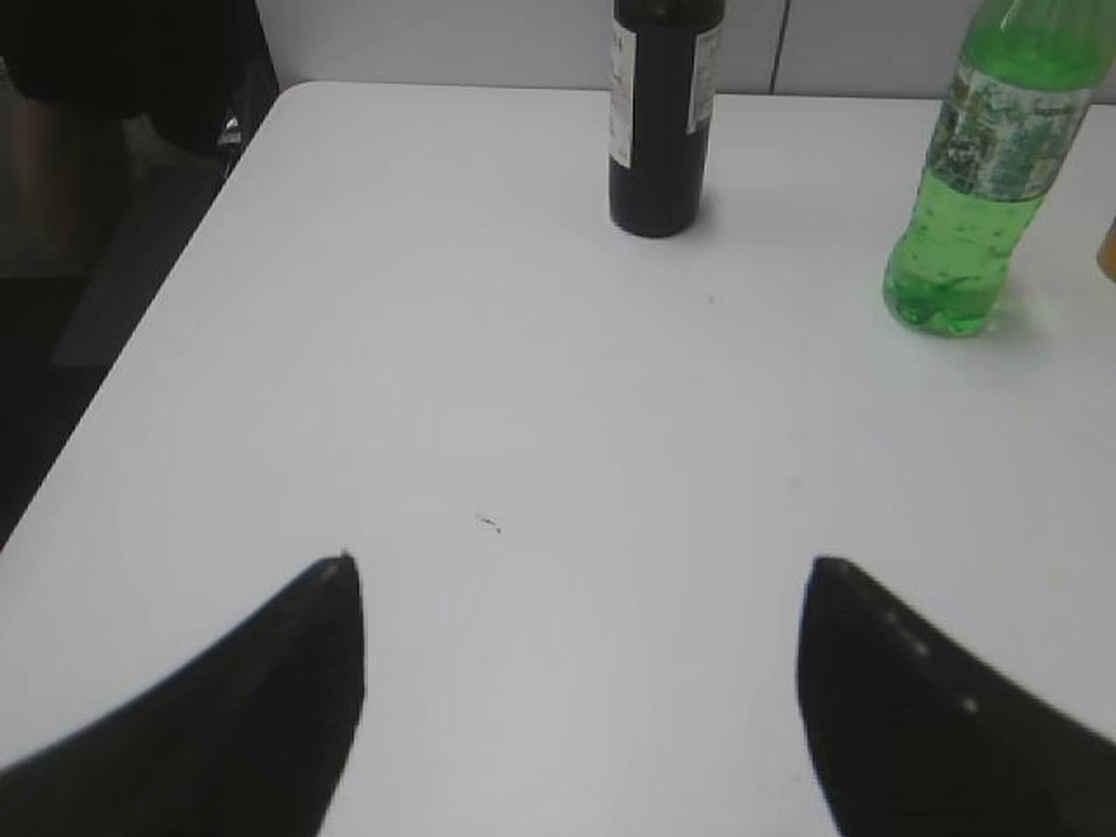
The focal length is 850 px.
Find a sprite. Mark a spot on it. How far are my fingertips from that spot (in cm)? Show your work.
Where the fingertips would meet: pixel (578, 625), depth ≈ 12.0 cm
Sprite: pixel (989, 175), depth ≈ 38.8 cm
Forward = object depth − fingertip depth = 38.8 − 12.0 = 26.8 cm
Right of the fingertips ≈ 18.9 cm
Down from the fingertips ≈ -13.1 cm
Straight-line distance = √(forward² + right² + down²) = √(26.8² + 18.9² + (-13.1)²) = 35.3 cm
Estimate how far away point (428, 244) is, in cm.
51.8
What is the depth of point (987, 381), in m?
0.453
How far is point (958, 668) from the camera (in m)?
0.088
